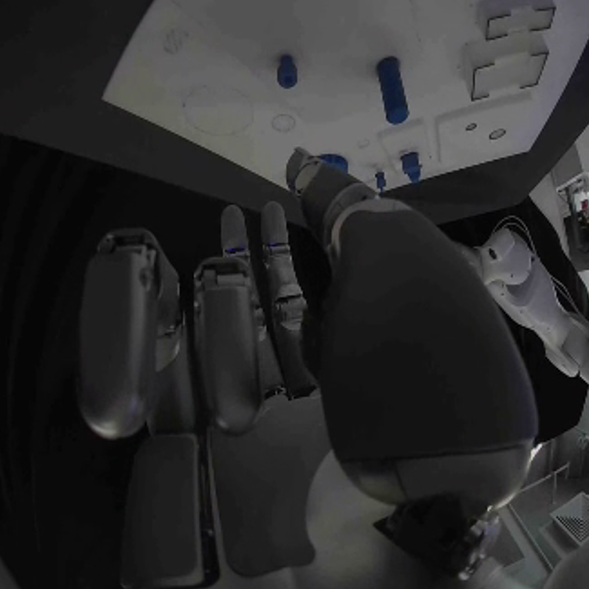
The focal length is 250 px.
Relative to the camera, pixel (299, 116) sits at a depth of 191 millimeters.
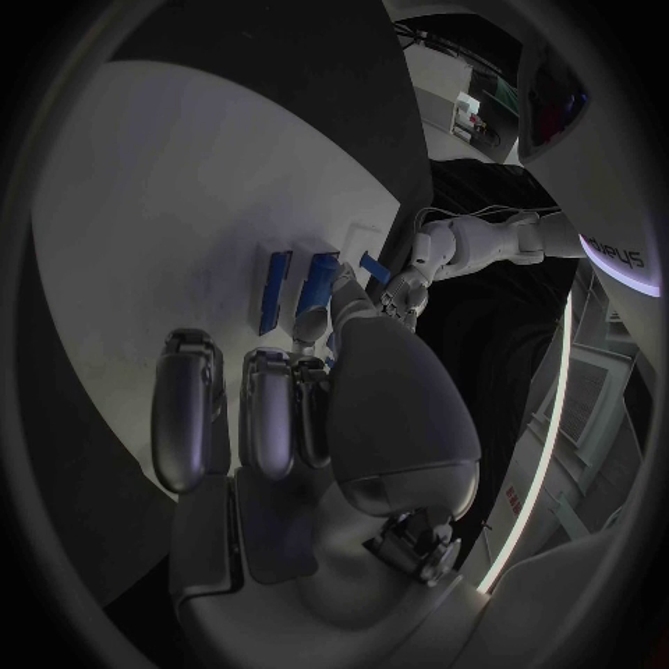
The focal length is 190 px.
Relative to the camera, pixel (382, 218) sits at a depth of 263 millimeters.
